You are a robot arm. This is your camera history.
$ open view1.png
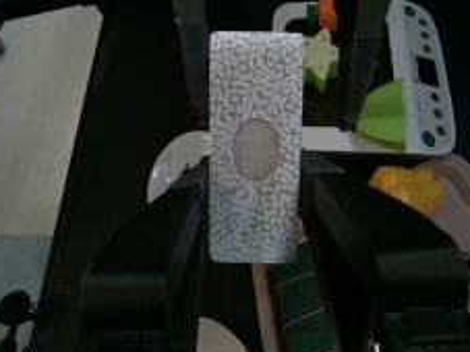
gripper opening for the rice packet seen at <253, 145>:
1.3in
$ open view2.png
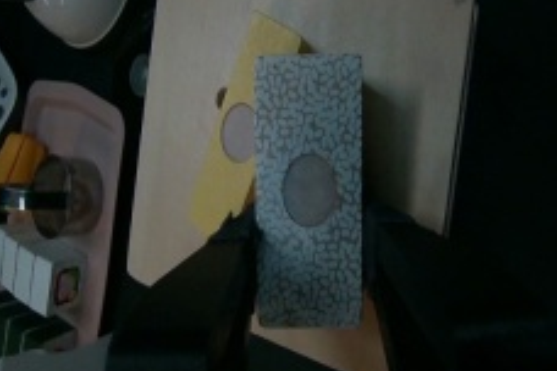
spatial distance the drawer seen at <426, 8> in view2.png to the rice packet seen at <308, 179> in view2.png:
2.7in
